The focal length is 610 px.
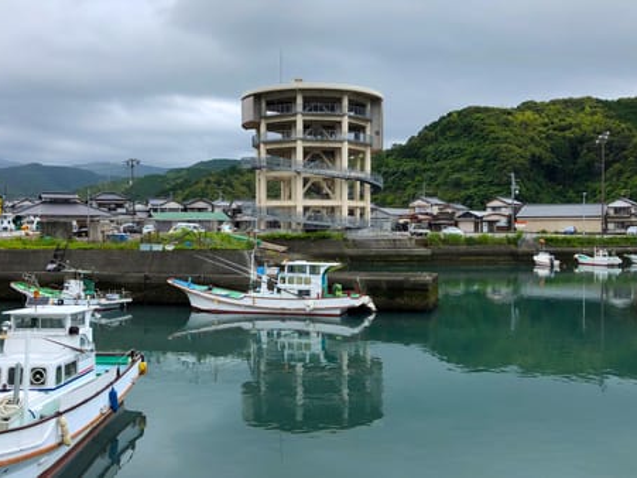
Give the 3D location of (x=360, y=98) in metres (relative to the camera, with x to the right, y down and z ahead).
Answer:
(3.86, -12.82, 55.31)

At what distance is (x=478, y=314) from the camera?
3243 centimetres

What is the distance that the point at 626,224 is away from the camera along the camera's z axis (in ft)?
245

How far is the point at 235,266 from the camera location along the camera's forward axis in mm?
34880

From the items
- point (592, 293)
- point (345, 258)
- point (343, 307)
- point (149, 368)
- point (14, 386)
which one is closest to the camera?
point (14, 386)

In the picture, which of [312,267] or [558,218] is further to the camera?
[558,218]

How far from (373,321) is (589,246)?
1643 inches

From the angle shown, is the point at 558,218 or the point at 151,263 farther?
the point at 558,218

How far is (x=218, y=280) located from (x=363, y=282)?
8225 millimetres

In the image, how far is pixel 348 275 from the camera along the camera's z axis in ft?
109

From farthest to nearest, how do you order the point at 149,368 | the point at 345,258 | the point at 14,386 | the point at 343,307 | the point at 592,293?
the point at 345,258 > the point at 592,293 > the point at 343,307 > the point at 149,368 > the point at 14,386

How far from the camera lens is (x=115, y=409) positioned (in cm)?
1472

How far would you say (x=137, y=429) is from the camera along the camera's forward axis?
48.8 feet

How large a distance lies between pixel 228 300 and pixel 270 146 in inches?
1061

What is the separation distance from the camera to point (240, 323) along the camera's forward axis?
29754 mm

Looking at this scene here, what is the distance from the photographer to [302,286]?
30689mm

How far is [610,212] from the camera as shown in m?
74.8

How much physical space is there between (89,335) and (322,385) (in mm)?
7276

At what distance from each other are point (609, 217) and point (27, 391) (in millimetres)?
76053

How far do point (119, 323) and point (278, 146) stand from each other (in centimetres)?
2947

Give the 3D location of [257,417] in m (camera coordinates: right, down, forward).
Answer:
(-1.57, 4.62, 15.68)

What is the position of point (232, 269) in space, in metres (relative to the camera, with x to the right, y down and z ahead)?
(-4.94, 1.74, 34.72)

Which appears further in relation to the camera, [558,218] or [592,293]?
[558,218]
